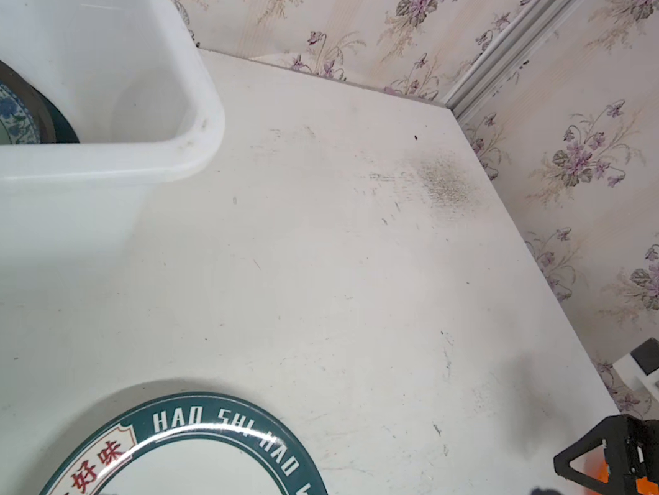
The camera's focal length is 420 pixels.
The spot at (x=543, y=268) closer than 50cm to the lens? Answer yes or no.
no
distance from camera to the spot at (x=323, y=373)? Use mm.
roughly 341mm
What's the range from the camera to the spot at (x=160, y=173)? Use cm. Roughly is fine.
roughly 18cm
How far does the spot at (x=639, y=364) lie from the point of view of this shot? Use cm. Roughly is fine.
roughly 40cm
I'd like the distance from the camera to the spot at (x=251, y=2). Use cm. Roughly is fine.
roughly 50cm
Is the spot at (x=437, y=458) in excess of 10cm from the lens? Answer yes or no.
yes
